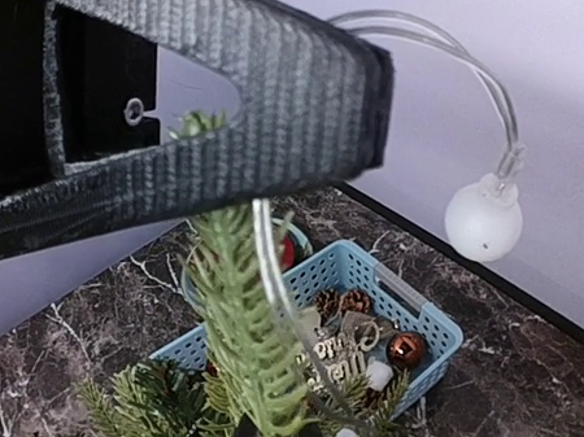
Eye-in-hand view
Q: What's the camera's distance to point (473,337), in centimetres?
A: about 51.5cm
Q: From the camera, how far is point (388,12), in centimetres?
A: about 49.6cm
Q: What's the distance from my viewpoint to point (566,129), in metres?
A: about 0.400m
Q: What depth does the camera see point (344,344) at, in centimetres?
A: about 50.5cm
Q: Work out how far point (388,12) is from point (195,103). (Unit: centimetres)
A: about 38.2cm
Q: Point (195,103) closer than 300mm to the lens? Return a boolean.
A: false
